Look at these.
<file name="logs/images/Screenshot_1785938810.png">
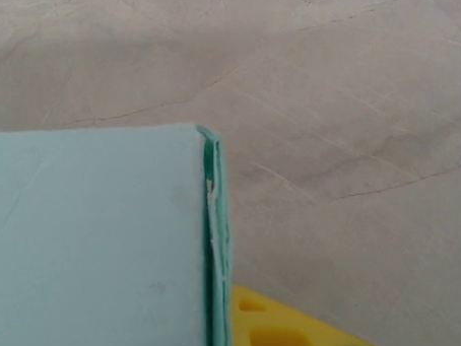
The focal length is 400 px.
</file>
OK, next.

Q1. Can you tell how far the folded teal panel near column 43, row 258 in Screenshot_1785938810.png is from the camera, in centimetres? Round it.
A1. 6

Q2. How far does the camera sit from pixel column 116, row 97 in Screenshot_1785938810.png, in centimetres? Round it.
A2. 18

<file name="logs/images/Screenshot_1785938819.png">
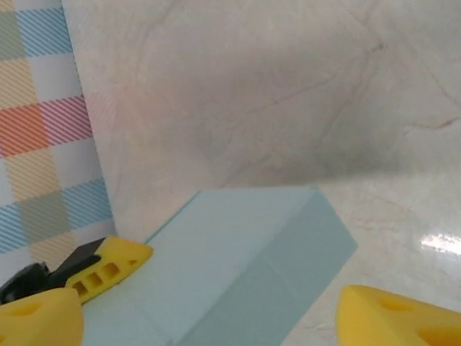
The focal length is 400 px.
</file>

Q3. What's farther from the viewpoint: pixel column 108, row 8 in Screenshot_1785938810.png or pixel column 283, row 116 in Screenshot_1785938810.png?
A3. pixel column 108, row 8 in Screenshot_1785938810.png

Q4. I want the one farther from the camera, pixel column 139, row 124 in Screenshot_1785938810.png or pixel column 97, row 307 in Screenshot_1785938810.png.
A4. pixel column 139, row 124 in Screenshot_1785938810.png

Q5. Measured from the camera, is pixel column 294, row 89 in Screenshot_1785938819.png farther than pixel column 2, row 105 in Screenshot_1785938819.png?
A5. no

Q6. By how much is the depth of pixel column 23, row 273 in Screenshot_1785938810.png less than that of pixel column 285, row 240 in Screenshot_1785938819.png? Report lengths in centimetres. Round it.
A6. 13

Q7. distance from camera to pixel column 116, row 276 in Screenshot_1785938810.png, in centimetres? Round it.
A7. 6

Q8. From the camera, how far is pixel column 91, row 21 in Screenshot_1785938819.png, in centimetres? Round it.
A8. 59

